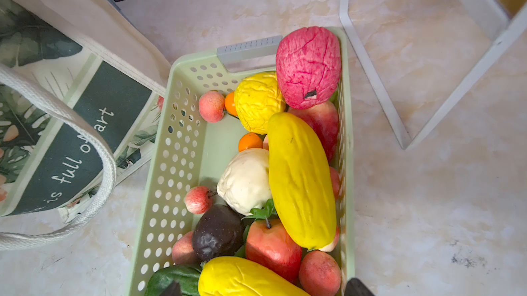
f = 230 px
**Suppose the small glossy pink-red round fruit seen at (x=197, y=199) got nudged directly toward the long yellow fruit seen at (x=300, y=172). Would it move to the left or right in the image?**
right

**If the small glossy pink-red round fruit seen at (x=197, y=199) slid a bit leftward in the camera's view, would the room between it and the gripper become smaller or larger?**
larger

